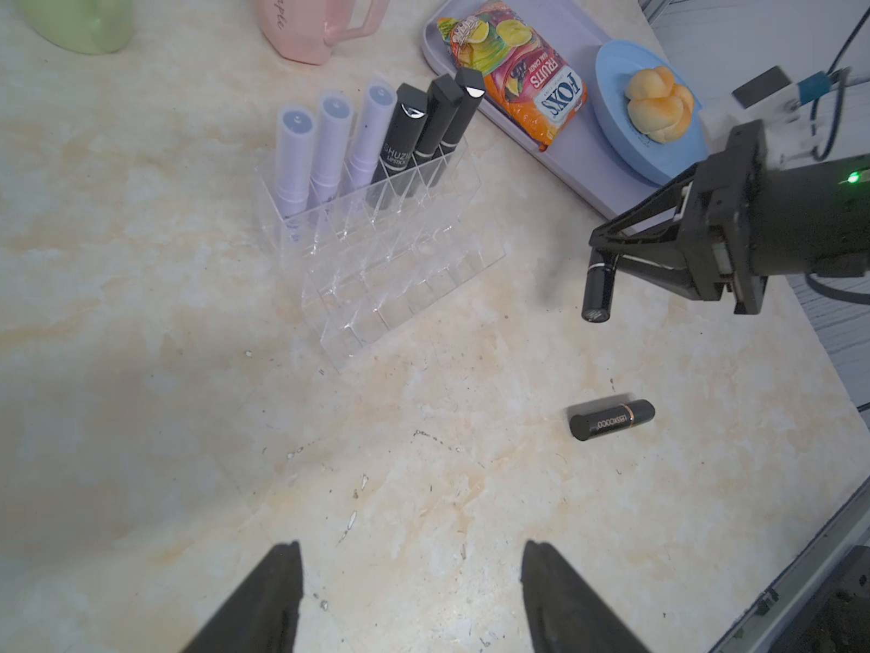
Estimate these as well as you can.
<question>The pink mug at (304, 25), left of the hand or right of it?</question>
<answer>left</answer>
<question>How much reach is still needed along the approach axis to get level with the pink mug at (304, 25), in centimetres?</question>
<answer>27.0 cm</answer>
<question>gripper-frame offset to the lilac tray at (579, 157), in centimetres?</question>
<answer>right by 19.0 cm, then up by 8.0 cm, then forward by 36.9 cm</answer>
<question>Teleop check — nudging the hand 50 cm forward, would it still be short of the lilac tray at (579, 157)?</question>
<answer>nope</answer>
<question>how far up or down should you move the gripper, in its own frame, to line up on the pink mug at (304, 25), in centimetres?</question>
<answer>up by 16.2 cm</answer>
